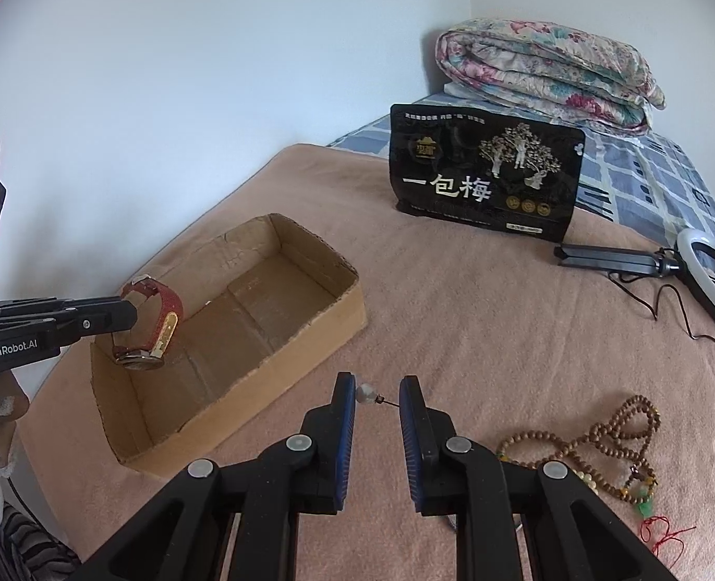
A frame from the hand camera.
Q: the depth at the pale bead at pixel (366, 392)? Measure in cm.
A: 14.2
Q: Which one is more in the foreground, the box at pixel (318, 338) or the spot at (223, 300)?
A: box at pixel (318, 338)
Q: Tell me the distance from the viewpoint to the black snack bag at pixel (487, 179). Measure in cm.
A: 34.7
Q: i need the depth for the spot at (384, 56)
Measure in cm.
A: 70.6
